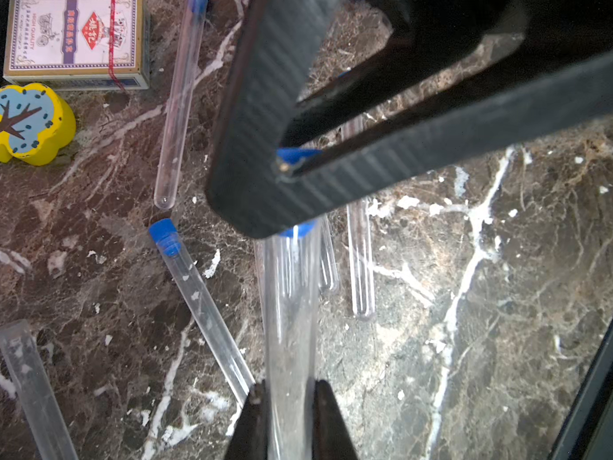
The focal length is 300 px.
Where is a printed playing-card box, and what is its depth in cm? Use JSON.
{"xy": [64, 31], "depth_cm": 20.1}
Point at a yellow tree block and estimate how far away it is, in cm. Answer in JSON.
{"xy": [29, 127], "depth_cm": 19.5}
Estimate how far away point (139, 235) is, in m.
0.203
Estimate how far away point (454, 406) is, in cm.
19.6
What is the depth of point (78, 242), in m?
0.200
